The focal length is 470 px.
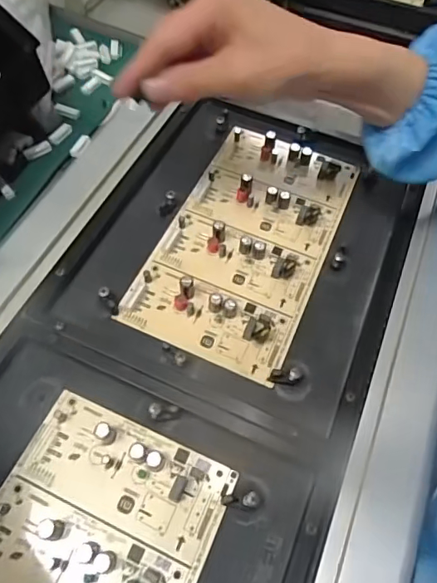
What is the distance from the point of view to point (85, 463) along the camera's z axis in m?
0.296

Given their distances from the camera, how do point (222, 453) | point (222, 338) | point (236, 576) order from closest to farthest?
point (236, 576)
point (222, 453)
point (222, 338)

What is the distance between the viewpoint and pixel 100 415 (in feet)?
1.014

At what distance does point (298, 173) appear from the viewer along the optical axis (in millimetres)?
416

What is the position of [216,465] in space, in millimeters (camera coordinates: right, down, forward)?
(-1, 108, 296)

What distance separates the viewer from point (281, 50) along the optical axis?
0.849 feet

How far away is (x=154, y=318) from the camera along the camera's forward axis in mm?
344

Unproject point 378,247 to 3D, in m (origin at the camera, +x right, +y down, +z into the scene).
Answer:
(0.131, -0.036, 0.377)

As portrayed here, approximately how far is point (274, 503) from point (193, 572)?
0.059m

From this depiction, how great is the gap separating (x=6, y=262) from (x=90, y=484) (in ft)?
0.566

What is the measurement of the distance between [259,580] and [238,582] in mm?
12

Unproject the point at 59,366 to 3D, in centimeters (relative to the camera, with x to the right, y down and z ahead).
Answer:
(-10.7, 5.0, 32.0)

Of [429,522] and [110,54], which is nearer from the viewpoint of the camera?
[429,522]

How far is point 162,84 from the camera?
29.1cm

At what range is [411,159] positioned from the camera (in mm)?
309

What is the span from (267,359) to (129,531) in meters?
0.136

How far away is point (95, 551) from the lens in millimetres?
269

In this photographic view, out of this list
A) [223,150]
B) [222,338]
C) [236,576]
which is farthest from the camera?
[223,150]

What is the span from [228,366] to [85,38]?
14.92 inches

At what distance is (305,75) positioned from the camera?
26.9 centimetres

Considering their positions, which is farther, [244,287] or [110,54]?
[110,54]

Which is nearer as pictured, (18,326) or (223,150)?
(18,326)

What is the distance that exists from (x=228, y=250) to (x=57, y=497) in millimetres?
209
